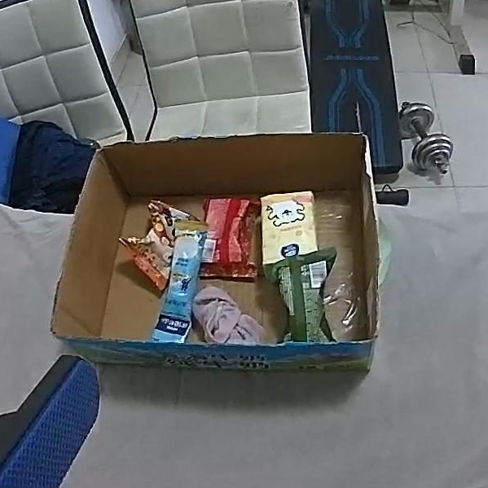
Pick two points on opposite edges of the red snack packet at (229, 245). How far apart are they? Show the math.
Actual span ≈ 9.7 cm
Opposite edges: (229, 278), (231, 197)
Apparent span = √((231 − 229)² + (278 − 197)²) = 81 px
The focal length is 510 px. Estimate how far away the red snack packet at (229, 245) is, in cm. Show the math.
Distance from the camera = focal length × actual span / apparent span = 510 × 9.7 / 81 = 61.1 cm
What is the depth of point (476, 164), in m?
1.552
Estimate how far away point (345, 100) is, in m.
1.556
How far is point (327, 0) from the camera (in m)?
1.806
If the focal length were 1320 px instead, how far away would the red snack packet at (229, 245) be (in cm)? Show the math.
Distance from the camera = focal length × actual span / apparent span = 1320 × 9.7 / 81 = 158.1 cm
